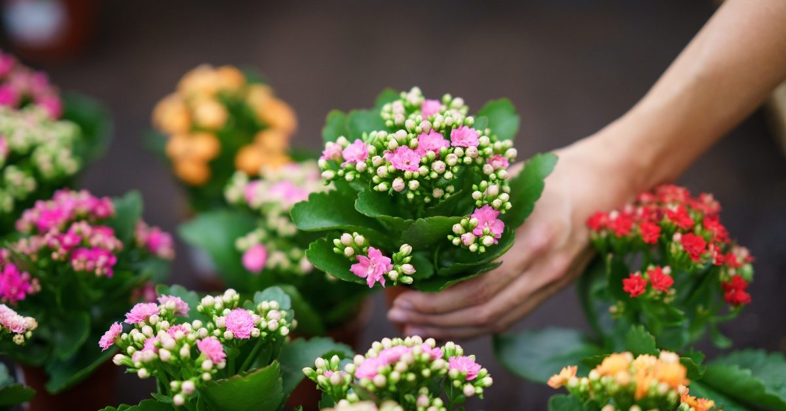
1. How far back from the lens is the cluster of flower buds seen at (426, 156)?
Depth: 63.4 centimetres.
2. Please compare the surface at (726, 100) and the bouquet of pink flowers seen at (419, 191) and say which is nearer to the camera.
I'd say the bouquet of pink flowers seen at (419, 191).
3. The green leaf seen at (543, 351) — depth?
Somewhere near 77.9 centimetres.
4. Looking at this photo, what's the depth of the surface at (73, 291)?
Maybe 73.6 centimetres.
